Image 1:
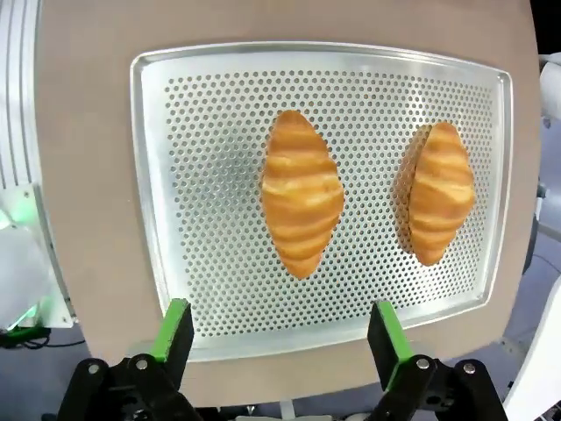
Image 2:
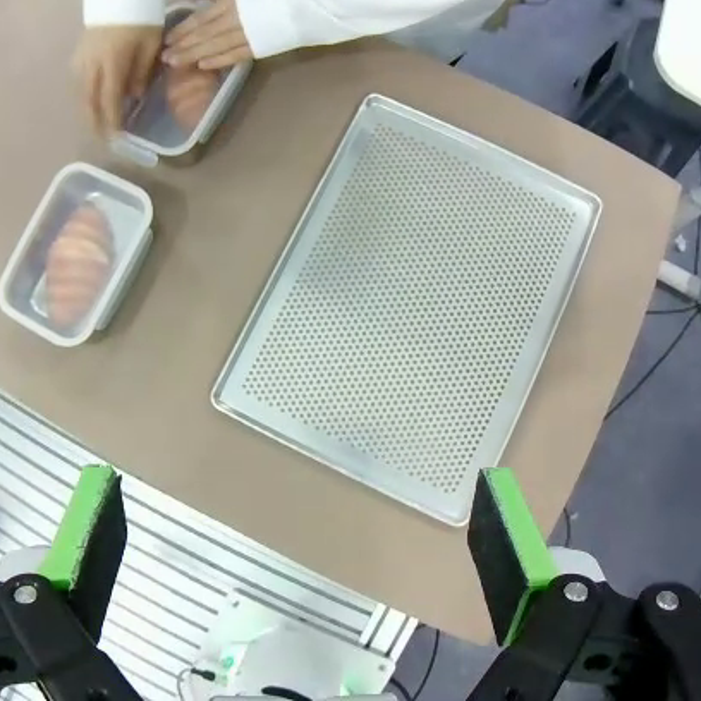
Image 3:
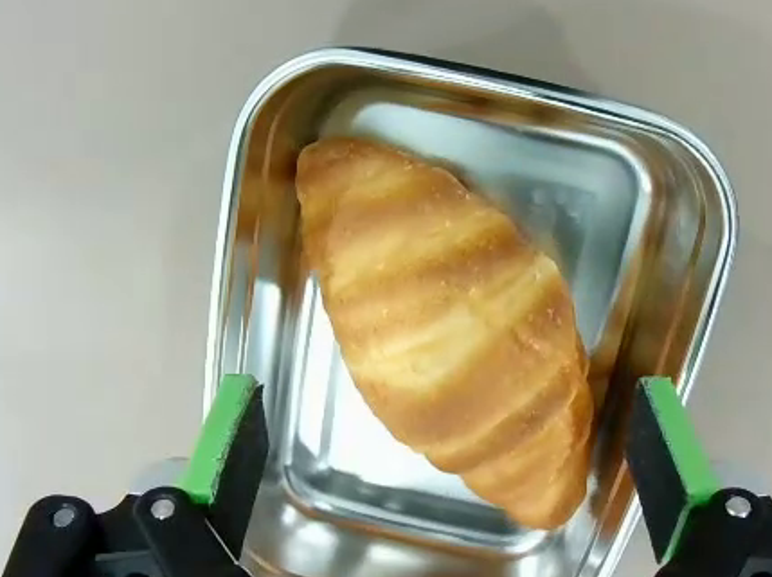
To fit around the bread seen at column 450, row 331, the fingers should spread 0.067 m.
